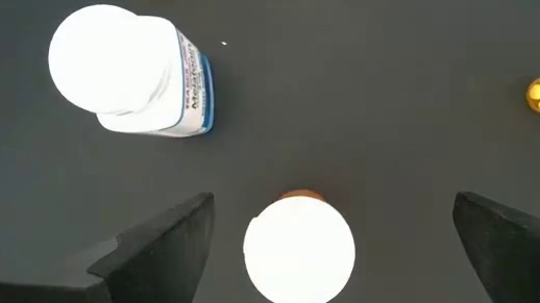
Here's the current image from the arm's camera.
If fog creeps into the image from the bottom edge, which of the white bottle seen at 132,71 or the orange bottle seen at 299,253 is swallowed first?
the orange bottle

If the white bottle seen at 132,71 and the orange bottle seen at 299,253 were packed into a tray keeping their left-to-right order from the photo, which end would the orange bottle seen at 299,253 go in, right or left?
right

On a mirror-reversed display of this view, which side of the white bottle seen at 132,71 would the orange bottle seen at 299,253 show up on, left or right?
left

